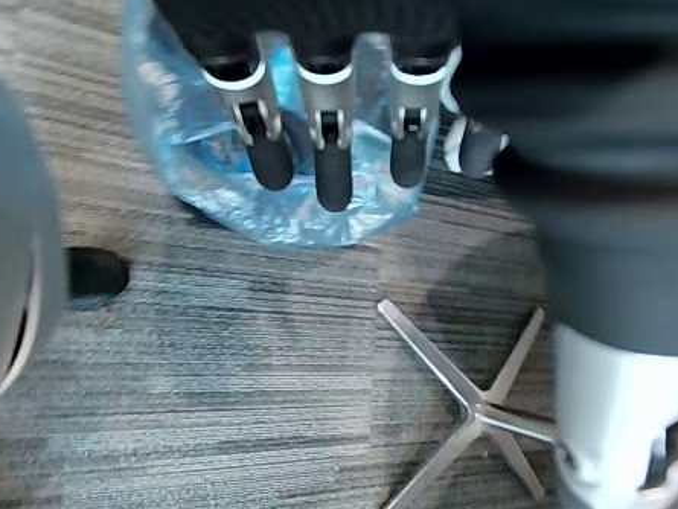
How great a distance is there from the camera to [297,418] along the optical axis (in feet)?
2.034

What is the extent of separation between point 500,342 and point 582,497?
2.403ft

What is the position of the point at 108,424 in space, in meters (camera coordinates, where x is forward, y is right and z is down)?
(0.538, -0.259, 0.194)

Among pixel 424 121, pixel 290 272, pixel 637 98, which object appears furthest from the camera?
pixel 290 272

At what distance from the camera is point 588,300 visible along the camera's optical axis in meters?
0.060

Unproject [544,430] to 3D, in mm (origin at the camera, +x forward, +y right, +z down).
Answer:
(551, 260, 222)

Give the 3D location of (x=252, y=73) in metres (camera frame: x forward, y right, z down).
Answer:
(0.128, -0.023, -0.048)

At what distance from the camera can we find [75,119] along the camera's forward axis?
1.839 ft

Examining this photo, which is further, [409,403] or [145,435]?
[409,403]

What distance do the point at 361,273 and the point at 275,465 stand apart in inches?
11.27

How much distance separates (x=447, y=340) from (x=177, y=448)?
412 mm

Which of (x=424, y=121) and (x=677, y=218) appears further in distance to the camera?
(x=424, y=121)

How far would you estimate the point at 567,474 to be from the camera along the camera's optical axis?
78 mm

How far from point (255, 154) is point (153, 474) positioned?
1.711 ft

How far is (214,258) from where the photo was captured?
1.971 feet

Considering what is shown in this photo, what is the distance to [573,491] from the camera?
7.9 cm

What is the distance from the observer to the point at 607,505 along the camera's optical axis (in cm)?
7.5

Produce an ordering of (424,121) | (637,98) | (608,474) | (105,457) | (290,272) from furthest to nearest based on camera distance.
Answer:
(290,272) → (105,457) → (424,121) → (608,474) → (637,98)

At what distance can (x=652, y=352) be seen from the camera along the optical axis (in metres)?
0.058

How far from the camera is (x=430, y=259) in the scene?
72.5 cm

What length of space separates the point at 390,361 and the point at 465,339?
0.144m

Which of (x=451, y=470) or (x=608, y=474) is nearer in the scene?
(x=608, y=474)

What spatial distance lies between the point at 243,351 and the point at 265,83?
1.661 feet
